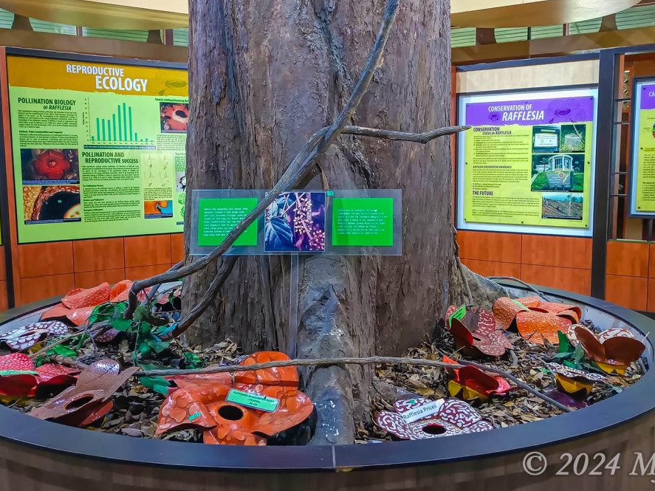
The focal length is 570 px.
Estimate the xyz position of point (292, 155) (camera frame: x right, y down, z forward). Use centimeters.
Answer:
(-11, -29, 184)

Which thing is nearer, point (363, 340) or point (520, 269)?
point (363, 340)

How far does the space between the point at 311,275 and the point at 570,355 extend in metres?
1.02

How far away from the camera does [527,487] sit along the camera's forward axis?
1263mm

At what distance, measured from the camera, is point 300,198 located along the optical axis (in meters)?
1.71

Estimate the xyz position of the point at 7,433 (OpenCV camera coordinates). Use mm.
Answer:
(-738, 433, 1353)

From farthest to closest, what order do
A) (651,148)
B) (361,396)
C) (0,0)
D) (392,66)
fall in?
(0,0), (651,148), (392,66), (361,396)

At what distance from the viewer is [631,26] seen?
7.26m

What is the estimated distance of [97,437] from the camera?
4.30ft

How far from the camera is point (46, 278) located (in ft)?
14.9

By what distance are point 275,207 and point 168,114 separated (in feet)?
11.7

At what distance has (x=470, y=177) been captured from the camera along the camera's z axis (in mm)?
5188

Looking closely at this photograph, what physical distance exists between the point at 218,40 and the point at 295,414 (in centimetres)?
140

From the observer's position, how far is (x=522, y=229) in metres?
4.99

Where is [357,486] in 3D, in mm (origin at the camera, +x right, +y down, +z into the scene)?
(61, 492, 1171)

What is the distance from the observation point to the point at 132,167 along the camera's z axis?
4.81 m

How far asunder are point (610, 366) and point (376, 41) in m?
1.33

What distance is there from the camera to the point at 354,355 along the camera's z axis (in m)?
1.72

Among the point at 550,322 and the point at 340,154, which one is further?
the point at 550,322

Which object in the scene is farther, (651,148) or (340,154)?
(651,148)

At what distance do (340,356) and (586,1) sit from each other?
5252 millimetres

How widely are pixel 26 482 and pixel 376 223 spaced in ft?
3.58

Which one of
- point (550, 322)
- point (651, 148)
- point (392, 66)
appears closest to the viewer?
point (392, 66)
